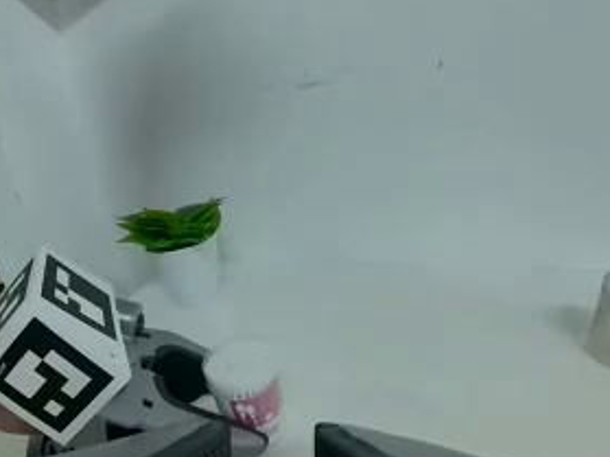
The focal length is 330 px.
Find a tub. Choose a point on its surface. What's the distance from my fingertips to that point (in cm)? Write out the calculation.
Where the fingertips would meet: at (249, 424), depth ≈ 10.7 cm
Tub: at (245, 383), depth ≈ 22.1 cm
Ahead = object depth - fingertip depth = 22.1 - 10.7 = 11.4 cm
Right of the fingertips ≈ -1.0 cm
Down from the fingertips ≈ 2.6 cm
Distance = √(ahead² + right² + down²) = √(11.4² + (-1.0)² + 2.6²) = 11.7 cm
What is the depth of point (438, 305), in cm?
38.1
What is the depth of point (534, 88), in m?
0.31
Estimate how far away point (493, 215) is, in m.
0.40
